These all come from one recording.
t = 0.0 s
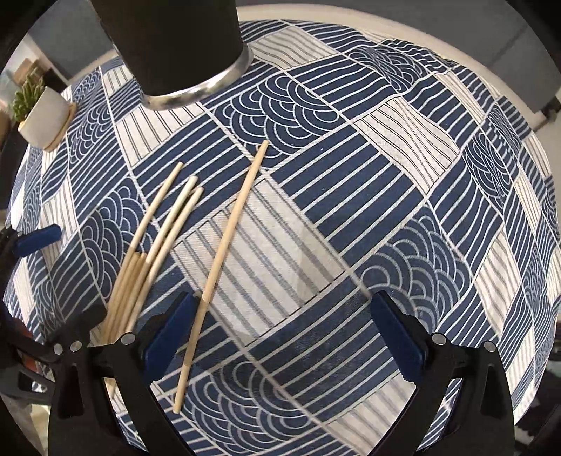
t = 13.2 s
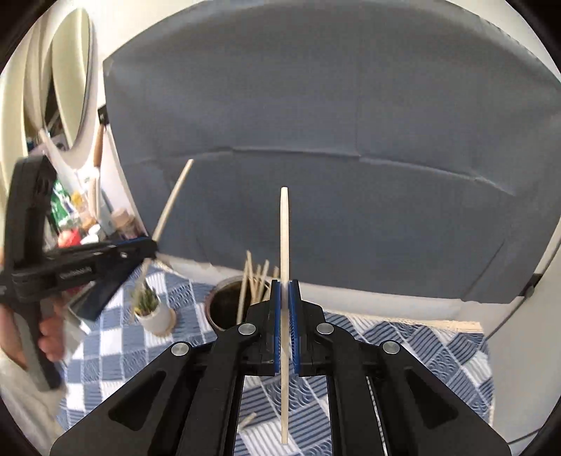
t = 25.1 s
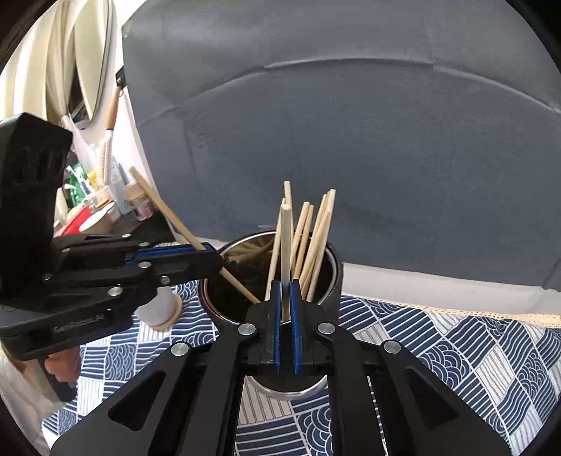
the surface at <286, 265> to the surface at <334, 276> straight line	3.8 centimeters
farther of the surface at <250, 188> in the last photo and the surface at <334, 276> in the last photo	the surface at <250, 188> in the last photo
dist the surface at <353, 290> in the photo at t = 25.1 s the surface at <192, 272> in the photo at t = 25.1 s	29.7 centimeters
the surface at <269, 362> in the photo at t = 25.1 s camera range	6.5 centimeters
